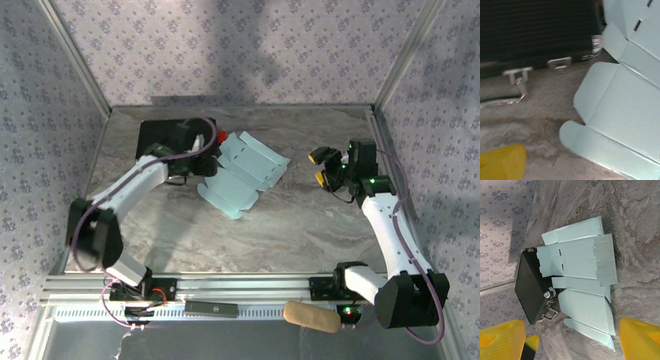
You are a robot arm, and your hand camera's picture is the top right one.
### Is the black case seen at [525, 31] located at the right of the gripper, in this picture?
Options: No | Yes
No

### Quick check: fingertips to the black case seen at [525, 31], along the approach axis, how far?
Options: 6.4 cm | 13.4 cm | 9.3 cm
9.3 cm

